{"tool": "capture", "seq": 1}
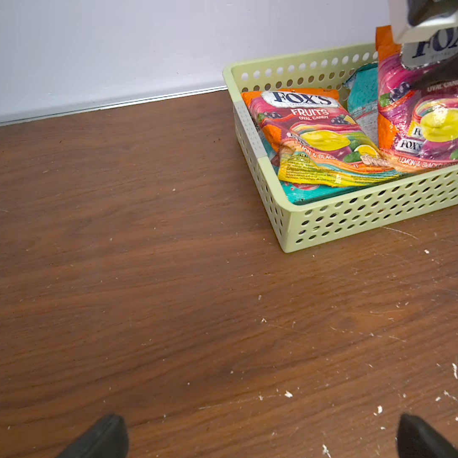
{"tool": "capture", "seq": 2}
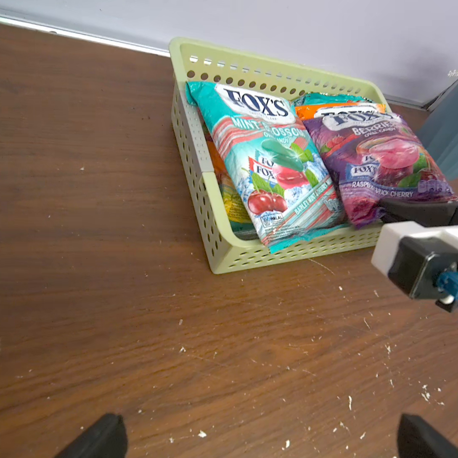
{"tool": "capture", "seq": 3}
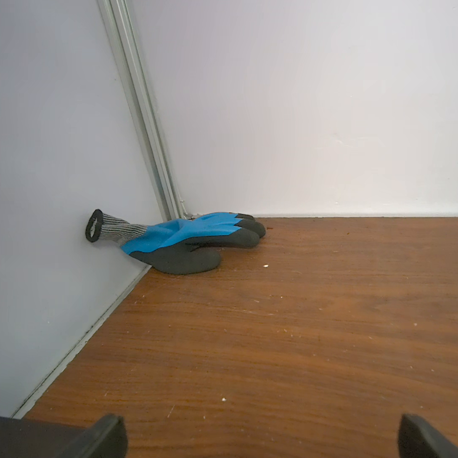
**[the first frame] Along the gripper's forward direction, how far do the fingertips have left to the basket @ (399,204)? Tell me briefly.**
Something like 0.232 metres.

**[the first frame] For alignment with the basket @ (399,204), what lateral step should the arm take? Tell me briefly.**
Should be 0.154 metres right.

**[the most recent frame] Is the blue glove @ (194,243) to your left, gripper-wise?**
Yes

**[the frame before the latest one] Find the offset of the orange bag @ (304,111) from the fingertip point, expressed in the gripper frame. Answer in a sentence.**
That's 0.056 metres right, 0.079 metres up and 0.301 metres forward.

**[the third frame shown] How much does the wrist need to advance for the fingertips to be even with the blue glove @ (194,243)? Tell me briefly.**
Close to 0.300 metres.

